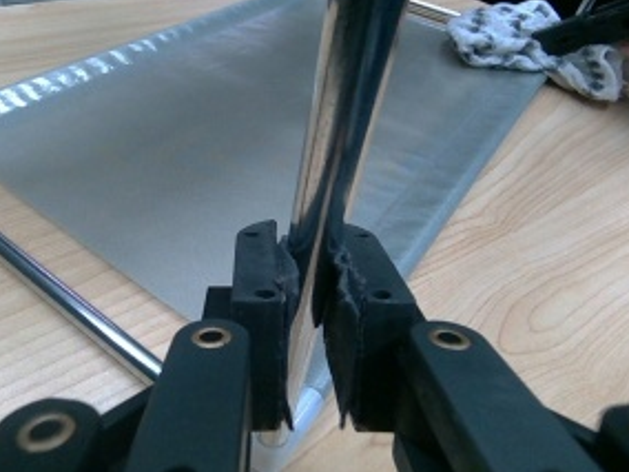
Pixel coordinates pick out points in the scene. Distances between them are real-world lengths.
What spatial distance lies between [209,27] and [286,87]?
120mm

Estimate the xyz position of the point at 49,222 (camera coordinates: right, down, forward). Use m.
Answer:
(-0.126, -0.006, 0.215)

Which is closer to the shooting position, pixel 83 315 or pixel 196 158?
pixel 83 315

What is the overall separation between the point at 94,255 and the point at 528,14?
0.431 metres

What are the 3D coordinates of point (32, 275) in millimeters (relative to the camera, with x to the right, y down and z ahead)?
(-119, 17, 189)

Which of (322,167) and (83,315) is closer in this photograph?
(322,167)

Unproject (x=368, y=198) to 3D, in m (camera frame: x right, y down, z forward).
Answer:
(0.029, -0.021, 0.271)

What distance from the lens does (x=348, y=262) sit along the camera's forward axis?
0.092 meters

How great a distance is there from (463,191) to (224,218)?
143 millimetres

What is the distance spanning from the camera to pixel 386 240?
248mm

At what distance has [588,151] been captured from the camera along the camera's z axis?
35.2 cm

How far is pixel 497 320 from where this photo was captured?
223 millimetres

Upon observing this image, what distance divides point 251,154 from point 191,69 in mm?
113

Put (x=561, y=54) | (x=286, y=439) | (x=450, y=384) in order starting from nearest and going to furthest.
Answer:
1. (x=450, y=384)
2. (x=286, y=439)
3. (x=561, y=54)

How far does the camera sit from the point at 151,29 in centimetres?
39.1

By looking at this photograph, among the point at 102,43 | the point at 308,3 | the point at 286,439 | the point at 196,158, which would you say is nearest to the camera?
the point at 286,439

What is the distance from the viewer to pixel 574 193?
0.310 m

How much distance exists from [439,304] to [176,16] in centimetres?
35.0

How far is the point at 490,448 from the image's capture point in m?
0.053

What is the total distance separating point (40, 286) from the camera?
18.6 centimetres

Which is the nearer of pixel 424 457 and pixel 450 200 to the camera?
pixel 424 457

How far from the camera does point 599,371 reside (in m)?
0.213

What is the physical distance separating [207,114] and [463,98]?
20.0cm
